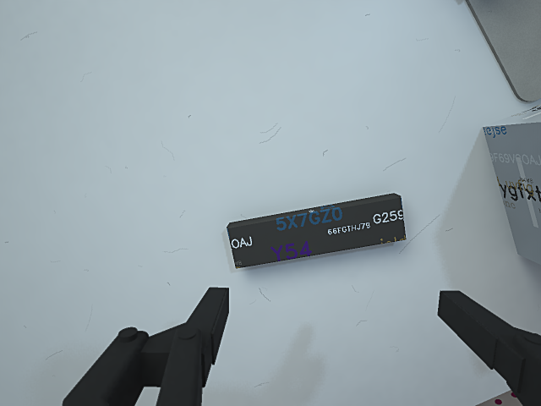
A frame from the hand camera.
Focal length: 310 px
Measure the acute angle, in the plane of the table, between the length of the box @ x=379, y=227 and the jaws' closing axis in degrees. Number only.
11

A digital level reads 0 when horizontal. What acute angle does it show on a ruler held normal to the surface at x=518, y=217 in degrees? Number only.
0

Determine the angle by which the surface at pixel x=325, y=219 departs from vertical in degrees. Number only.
90

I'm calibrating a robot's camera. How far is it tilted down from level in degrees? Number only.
79

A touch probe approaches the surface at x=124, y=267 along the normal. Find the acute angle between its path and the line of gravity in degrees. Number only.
0

